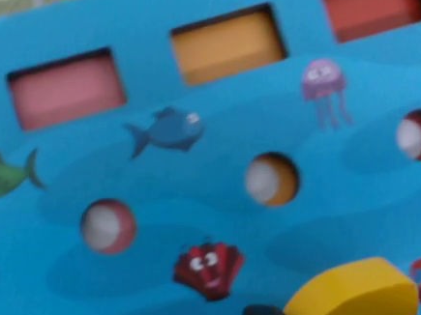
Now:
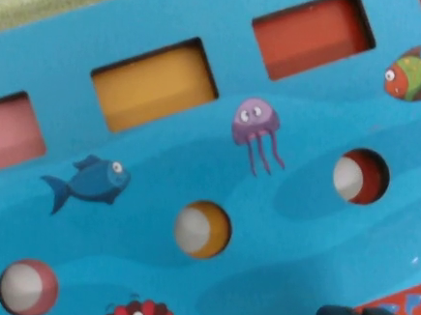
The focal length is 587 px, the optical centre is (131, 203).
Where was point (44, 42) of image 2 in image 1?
[129, 3]
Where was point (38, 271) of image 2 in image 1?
[117, 212]
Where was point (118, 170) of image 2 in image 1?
[193, 121]
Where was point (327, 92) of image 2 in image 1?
[391, 55]
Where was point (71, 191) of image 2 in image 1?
[149, 138]
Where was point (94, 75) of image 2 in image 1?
[173, 35]
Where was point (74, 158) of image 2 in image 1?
[153, 108]
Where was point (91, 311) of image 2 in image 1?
[166, 249]
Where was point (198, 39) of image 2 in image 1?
[269, 4]
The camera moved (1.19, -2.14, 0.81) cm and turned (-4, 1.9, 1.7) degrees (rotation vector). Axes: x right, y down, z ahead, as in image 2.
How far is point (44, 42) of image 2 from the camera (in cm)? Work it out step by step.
Match in image 1: (129, 3)
Lens distortion: small
Corrected for the turn = (129, 3) rotated by (4, -1.9, -1.7) degrees = (102, -44)
Disparity in y = -44 - 42 = -86 px
Pixels from centre = -44 - 203 = -247 px
Depth = (focal length * move down - pixels from centre * move ahead) / disparity = (587 * (-2.14) - (-247) * 0.81) / (-86) = (-1256.18 - (-200.07)) / (-86) = -1056.11 / (-86) = 12.3 cm
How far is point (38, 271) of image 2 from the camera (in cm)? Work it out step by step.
Match in image 1: (117, 212)
Lens distortion: small
Corrected for the turn = (117, 212) rotated by (4, -1.9, -1.7) degrees = (97, 172)
Disparity in y = 172 - 271 = -99 px
Pixels from centre = 172 - 203 = -31 px
Depth = (focal length * move down - pixels from centre * move ahead) / disparity = (587 * (-2.14) - (-31) * 0.81) / (-99) = (-1256.18 - (-25.11)) / (-99) = -1231.07 / (-99) = 12.4 cm
